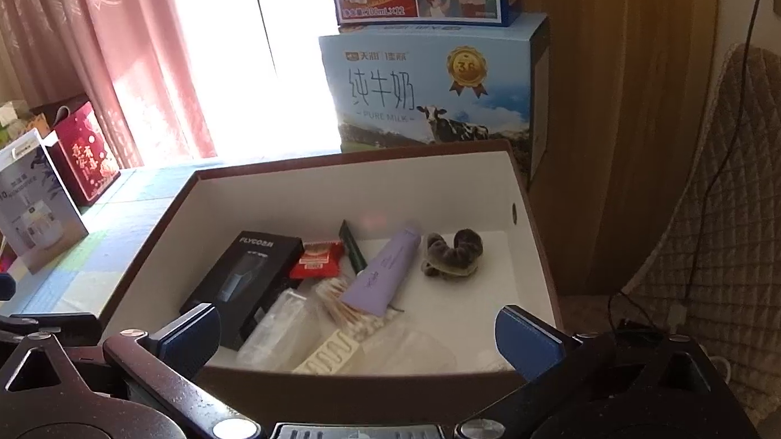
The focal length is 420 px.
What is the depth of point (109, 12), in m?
1.32
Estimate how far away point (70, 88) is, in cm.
153.4
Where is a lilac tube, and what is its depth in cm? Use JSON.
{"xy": [373, 288], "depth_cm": 39.5}
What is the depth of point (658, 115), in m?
0.59
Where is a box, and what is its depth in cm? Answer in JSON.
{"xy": [25, 196], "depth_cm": 50.6}
